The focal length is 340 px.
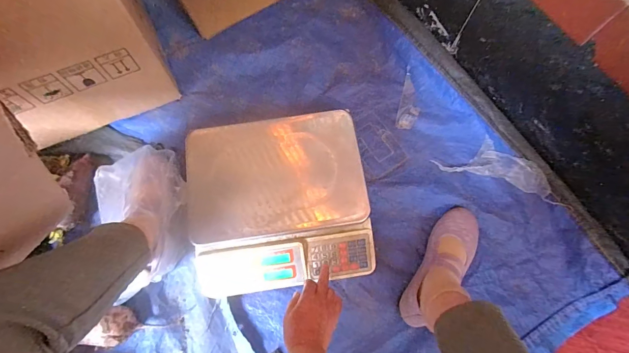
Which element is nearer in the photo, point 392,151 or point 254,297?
point 254,297

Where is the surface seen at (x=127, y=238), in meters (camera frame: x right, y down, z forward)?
(-0.299, 0.098, 0.551)

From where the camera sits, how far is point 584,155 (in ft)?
1.843

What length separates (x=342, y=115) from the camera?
648 mm

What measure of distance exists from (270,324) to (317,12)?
0.698 meters

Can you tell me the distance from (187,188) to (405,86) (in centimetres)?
51.0

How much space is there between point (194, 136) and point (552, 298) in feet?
2.425

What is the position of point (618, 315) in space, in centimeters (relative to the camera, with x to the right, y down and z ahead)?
(54.3, 24.9, 61.5)

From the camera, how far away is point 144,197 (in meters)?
0.624

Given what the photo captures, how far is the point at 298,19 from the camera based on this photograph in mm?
809

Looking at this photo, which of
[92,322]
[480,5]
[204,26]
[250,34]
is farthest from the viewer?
[204,26]

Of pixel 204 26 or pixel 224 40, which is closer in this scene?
pixel 224 40

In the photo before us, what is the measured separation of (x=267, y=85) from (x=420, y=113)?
1.136ft

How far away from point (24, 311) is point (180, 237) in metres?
0.325

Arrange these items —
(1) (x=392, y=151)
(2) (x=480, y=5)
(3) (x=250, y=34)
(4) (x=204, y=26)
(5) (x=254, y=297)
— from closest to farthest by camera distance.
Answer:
1. (2) (x=480, y=5)
2. (5) (x=254, y=297)
3. (1) (x=392, y=151)
4. (3) (x=250, y=34)
5. (4) (x=204, y=26)

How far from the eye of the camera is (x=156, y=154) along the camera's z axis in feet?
2.273

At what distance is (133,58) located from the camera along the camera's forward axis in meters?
0.618

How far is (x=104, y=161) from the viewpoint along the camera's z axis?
73.6cm

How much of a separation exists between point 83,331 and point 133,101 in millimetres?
480

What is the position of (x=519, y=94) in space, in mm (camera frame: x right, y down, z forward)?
(374, -150, 616)

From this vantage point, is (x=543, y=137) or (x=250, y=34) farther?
(x=250, y=34)

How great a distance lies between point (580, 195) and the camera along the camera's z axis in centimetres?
61.0

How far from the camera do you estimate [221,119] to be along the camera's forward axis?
2.503ft
